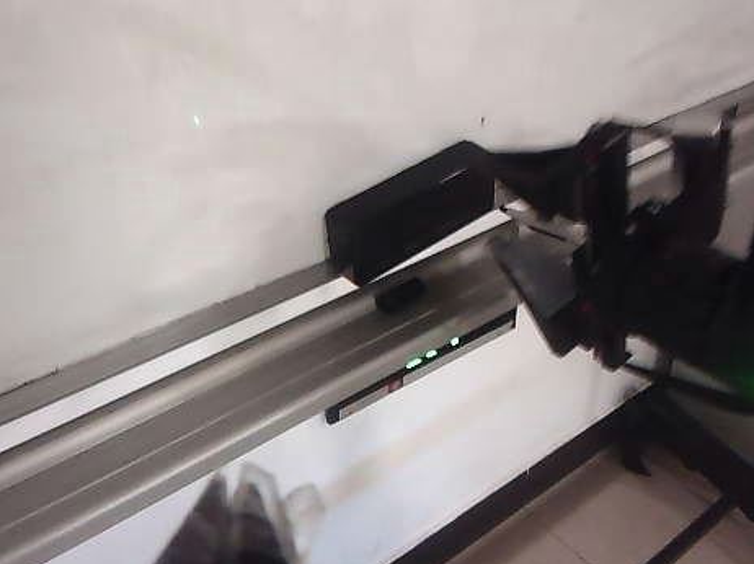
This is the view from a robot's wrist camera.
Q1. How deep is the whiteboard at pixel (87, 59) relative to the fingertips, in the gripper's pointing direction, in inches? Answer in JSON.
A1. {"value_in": 10.5}

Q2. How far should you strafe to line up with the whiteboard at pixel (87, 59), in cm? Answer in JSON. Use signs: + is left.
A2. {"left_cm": 9.1}

